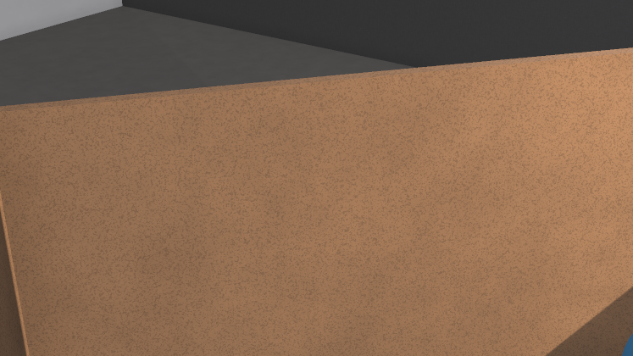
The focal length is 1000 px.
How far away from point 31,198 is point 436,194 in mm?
231

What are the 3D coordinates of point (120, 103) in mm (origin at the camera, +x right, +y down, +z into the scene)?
(-104, -40, 533)

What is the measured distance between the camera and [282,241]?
58.5 cm

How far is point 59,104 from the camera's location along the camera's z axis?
0.530 meters

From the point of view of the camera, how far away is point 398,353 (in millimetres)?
633

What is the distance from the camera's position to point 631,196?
61.9 cm

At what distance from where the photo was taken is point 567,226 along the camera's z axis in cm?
61.9

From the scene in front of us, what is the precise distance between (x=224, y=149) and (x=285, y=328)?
125 mm

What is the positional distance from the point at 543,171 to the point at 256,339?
201mm

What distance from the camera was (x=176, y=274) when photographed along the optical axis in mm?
581

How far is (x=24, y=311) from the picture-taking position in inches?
22.52

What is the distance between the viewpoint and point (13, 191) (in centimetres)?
54.2

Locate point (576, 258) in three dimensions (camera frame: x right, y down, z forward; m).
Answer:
(0.164, 0.050, 0.630)

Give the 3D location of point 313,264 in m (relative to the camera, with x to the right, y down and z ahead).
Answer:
(-0.002, 0.052, 0.596)

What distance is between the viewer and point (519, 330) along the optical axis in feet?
2.113

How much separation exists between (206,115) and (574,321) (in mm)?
281
